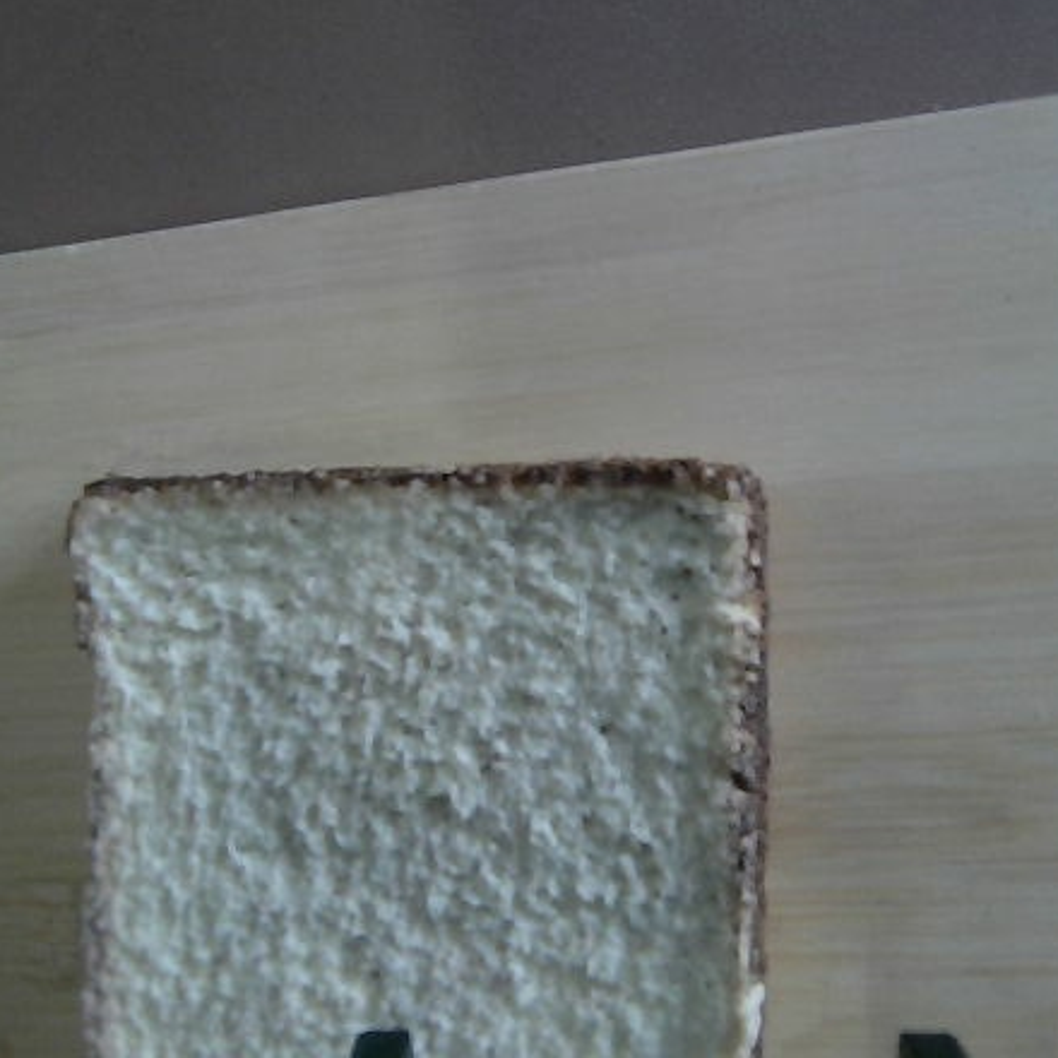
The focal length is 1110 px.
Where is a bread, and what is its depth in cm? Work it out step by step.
Location: (426, 744)
Edge pixels: (92, 759), (765, 759)
Size in the image = 765 - 92 = 673 px
Physical size ~ 11.2 cm
Distance = focal length * physical size / size in the image = 1110 * 11.2 / 673 = 18.5 cm
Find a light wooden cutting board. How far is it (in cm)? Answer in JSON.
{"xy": [1003, 342], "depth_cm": 16.8}
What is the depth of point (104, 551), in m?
0.188
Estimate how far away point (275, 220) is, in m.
0.193
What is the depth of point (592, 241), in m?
0.182
